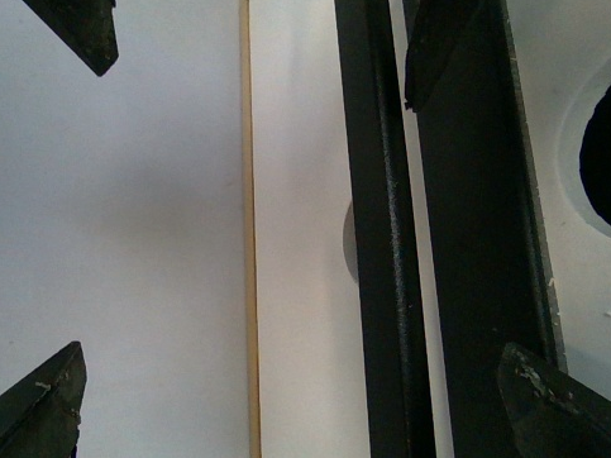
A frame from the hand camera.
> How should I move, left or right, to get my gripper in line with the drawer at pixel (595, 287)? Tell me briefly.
For alignment with the drawer at pixel (595, 287), the direction of travel is right.
